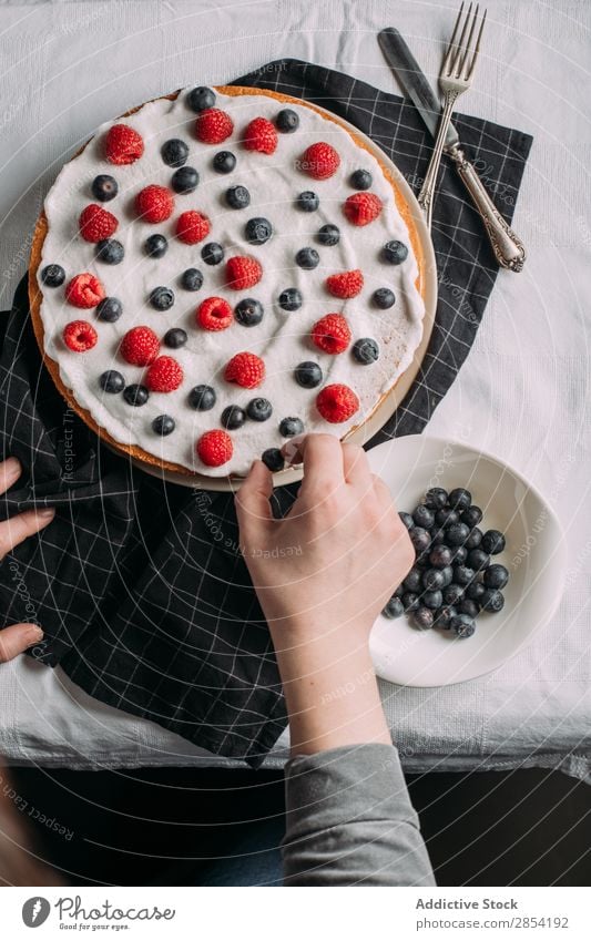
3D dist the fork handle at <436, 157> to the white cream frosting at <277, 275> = 13.5 cm
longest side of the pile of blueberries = 9.0 cm
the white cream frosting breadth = 22.9 cm
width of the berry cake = 23.9 cm
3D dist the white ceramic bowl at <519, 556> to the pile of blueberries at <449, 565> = 4.4 cm
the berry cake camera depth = 81.9 cm
